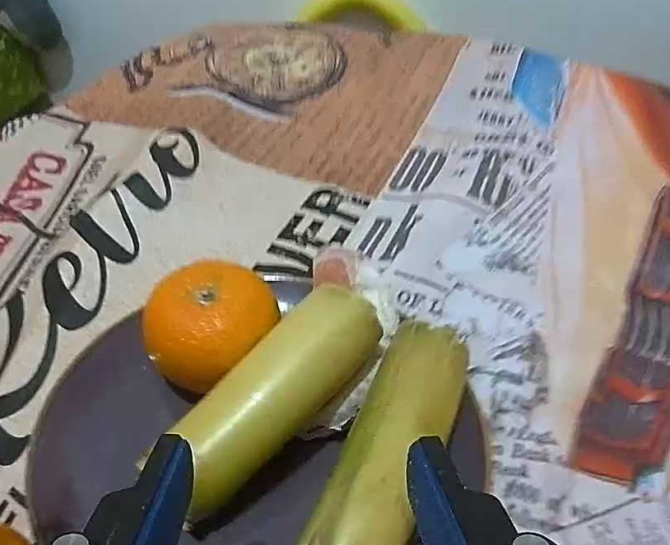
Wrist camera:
Input: which is deeper the surface at <46, 230> or the surface at <251, 461>
Answer in a sentence.
Output: The farther one is the surface at <46, 230>.
Input: Roughly how much farther back than the surface at <544, 254> is the surface at <453, 78>? Tell me briefly.
Output: Around 0.156 metres, I think.
Input: Tell me how far into the scene the surface at <309, 440> sits, measured from the camera. Answer in a sentence.
Output: The surface at <309, 440> sits about 0.210 metres away.
Input: How far off is the surface at <480, 141> from whoever took this picture? Answer in a sentence.
Output: Its depth is about 0.377 metres.
Input: What distance separates the surface at <361, 19> from the camera? Answer in a sentence.
Output: It's roughly 1.116 metres from the lens.
Input: How long would a straight line from the surface at <46, 230> to the surface at <361, 19> be? Tell me briefly.
Output: About 1.011 metres, straight-line.
